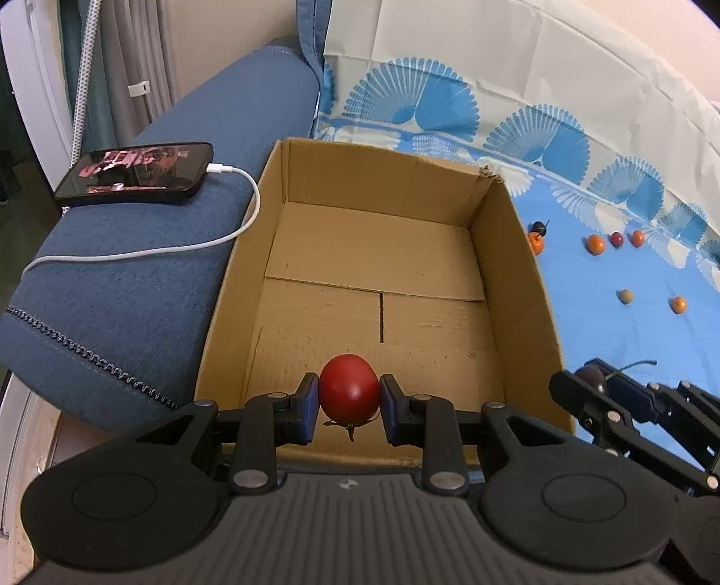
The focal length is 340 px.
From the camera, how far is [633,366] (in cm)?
38.9

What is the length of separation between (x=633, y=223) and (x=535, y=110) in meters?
0.40

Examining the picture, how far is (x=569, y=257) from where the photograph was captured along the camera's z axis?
503 mm

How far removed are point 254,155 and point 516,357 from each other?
35.5 cm

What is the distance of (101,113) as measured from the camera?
19.61 inches

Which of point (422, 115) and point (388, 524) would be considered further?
point (422, 115)

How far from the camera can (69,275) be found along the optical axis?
184 mm

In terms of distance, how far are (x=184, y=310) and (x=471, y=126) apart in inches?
24.78

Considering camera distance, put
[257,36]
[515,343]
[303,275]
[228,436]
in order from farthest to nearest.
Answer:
[257,36], [303,275], [515,343], [228,436]

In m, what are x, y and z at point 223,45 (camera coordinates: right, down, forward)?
(-0.345, -0.687, 0.658)

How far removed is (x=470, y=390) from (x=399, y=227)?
235mm

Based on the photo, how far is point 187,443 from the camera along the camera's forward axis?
0.225 feet

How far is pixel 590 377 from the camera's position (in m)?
0.14

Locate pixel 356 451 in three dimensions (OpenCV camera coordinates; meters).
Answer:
(0.004, 0.137, 0.283)

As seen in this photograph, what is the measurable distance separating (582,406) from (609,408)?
18 millimetres

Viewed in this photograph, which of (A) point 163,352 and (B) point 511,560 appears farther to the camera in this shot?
(A) point 163,352

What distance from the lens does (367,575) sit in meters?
0.04

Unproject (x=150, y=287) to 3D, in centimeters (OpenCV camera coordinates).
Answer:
(-14.6, -0.9, 21.3)

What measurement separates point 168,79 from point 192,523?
1048 mm

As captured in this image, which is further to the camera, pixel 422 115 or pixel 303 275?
pixel 422 115

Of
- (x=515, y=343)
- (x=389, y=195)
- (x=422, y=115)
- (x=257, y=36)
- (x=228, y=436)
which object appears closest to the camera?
(x=228, y=436)

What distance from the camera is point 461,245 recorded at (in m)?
0.44

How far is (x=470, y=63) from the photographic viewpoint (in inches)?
19.52
